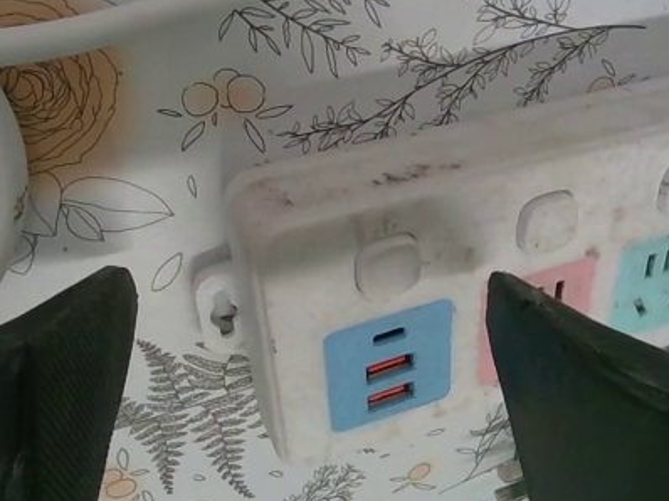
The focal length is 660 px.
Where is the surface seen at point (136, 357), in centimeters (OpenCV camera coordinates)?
(-5.3, 2.8, 17.7)

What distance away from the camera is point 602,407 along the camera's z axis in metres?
0.093

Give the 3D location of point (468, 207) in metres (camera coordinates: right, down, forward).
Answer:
(0.030, -0.010, 0.150)

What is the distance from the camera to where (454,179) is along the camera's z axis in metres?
0.146

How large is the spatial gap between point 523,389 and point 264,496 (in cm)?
12.7

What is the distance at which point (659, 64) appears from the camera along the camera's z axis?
18.8 cm

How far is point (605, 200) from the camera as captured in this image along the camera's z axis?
0.164 m

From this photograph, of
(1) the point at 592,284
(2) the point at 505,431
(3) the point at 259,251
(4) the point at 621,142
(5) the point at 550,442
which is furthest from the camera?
(2) the point at 505,431

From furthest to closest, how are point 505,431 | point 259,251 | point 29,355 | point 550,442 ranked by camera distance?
point 505,431 > point 259,251 > point 550,442 > point 29,355

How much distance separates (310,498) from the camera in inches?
9.18

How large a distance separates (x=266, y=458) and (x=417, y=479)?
0.214 feet

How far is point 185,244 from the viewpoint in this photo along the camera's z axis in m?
0.164

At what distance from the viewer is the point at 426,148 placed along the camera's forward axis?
0.155 metres

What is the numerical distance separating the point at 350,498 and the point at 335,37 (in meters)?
0.165

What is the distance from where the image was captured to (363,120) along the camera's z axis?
16.4cm

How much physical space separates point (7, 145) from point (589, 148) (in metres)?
0.129

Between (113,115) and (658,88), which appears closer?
(113,115)

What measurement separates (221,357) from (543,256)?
0.091m

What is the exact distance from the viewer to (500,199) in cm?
15.2

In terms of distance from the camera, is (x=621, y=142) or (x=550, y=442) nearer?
(x=550, y=442)

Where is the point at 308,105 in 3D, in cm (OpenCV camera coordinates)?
(-0.6, -3.5, 15.6)

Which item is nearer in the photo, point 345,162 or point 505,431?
point 345,162

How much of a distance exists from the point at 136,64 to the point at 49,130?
24 mm
